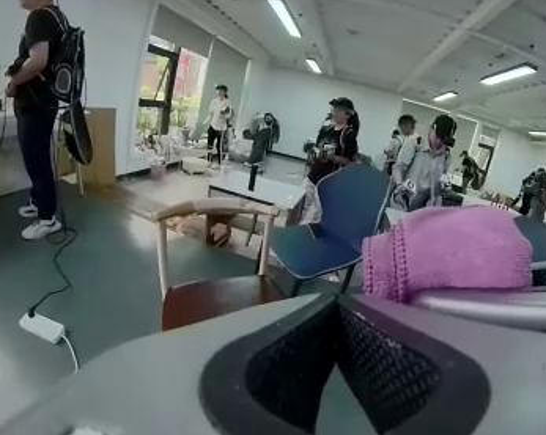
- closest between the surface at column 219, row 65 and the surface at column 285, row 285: the surface at column 285, row 285
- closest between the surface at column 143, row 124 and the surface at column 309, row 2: the surface at column 309, row 2
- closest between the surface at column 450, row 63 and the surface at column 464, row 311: the surface at column 464, row 311
